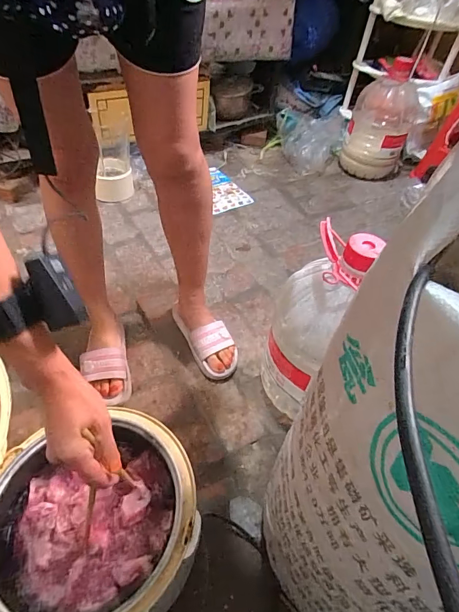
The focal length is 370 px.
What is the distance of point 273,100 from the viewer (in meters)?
1.54

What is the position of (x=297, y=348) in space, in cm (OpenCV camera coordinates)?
(11.5, 7.2, 62.5)

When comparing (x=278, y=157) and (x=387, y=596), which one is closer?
(x=387, y=596)

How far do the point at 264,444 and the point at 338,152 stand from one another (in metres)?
1.30

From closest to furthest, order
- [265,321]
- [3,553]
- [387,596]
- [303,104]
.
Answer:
[387,596]
[3,553]
[265,321]
[303,104]

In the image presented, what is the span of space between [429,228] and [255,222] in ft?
3.45

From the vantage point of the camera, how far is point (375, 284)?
0.839 ft

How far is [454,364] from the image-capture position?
0.18 m

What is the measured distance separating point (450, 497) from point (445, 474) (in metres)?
0.01

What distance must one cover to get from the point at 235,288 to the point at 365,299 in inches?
30.32

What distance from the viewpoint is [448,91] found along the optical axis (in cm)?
140.2

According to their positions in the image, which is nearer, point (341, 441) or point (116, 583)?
point (341, 441)

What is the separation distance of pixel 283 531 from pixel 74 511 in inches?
10.94

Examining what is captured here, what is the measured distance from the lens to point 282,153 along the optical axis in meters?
1.55

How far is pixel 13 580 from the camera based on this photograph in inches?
17.17

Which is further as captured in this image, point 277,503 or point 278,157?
point 278,157

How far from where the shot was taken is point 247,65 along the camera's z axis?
141.9 centimetres

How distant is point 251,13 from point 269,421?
1.27 meters

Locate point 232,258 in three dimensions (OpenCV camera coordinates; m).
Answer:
(0.010, -0.141, 1.107)

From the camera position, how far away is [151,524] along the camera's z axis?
490 mm

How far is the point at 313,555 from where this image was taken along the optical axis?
38.6 centimetres

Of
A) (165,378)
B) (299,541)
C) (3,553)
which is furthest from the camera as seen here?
(165,378)

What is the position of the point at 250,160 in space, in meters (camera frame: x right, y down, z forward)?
(0.087, -0.593, 1.510)
